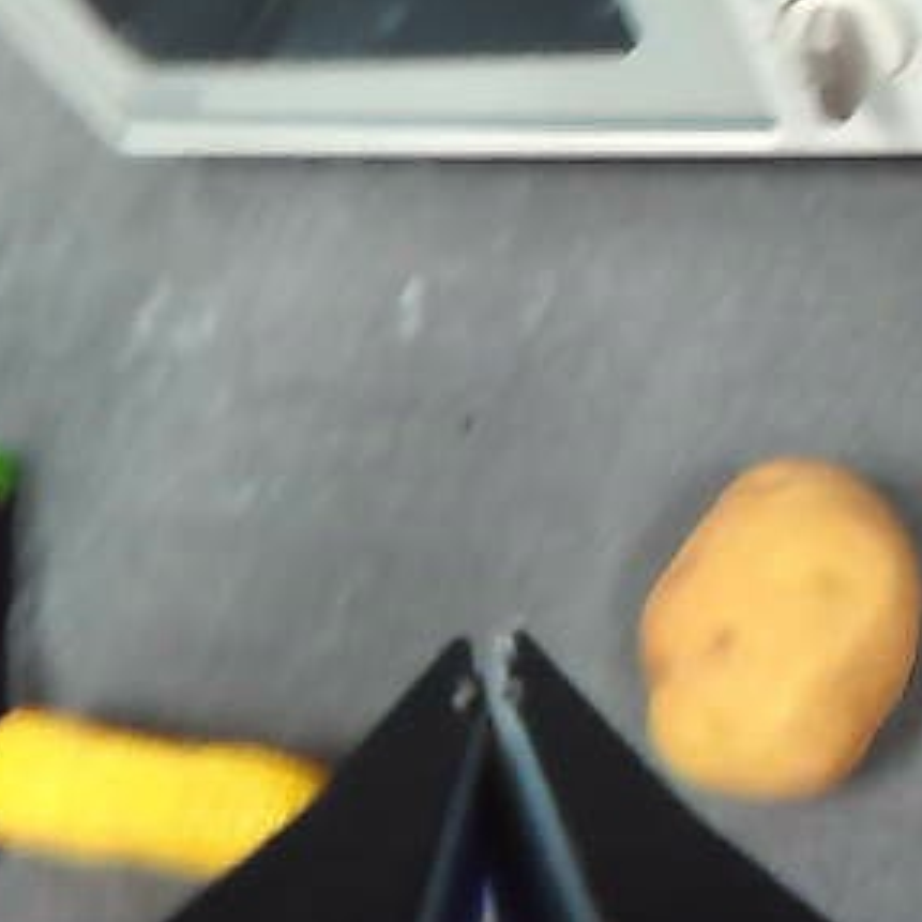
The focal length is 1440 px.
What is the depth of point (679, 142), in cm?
48.4
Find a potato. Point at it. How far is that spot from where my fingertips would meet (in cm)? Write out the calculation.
Where the fingertips would meet: at (490, 673), depth ≈ 13.4 cm
Potato: at (782, 615), depth ≈ 35.2 cm
Ahead = object depth − fingertip depth = 35.2 − 13.4 = 21.8 cm
Right of the fingertips ≈ 7.1 cm
Down from the fingertips ≈ 2.8 cm
Total distance = √(ahead² + right² + down²) = √(21.8² + 7.1² + 2.8²) = 23.1 cm
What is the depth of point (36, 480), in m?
0.568
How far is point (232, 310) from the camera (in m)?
0.578
